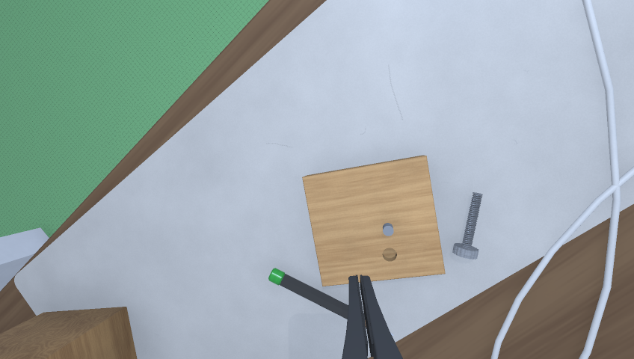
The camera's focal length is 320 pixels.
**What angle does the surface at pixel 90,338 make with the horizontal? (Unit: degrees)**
about 90°

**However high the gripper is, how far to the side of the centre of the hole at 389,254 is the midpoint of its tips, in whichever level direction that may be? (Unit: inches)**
about 1.0 inches

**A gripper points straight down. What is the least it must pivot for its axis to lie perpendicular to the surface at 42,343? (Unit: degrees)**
about 90°

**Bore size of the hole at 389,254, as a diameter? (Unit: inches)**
about 0.3 inches

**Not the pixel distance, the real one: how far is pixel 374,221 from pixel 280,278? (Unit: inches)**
about 3.1 inches

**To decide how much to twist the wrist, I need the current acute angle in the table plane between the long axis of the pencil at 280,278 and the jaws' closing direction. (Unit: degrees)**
about 25°

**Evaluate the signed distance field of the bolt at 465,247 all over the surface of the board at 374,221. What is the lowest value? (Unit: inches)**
about 0.3 inches

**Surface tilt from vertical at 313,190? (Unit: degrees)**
about 90°

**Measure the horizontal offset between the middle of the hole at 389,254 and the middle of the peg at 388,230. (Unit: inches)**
about 0.7 inches

